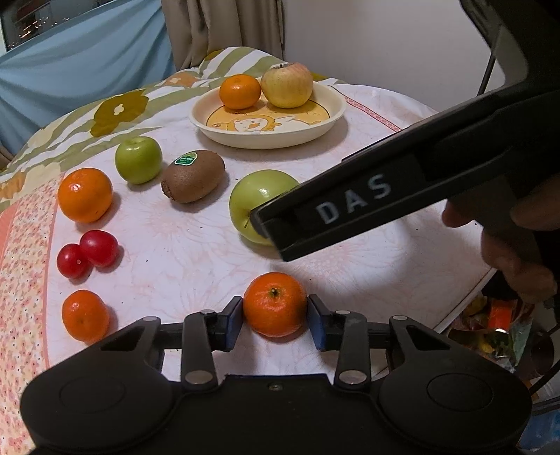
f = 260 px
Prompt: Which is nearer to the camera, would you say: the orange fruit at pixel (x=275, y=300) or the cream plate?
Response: The orange fruit

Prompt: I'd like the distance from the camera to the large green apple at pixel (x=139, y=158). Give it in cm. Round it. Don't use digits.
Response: Twenty-three centimetres

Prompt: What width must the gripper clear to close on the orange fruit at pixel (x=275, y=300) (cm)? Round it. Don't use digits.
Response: Three centimetres

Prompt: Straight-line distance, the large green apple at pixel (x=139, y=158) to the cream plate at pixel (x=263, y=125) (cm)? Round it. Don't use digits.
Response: Sixteen centimetres

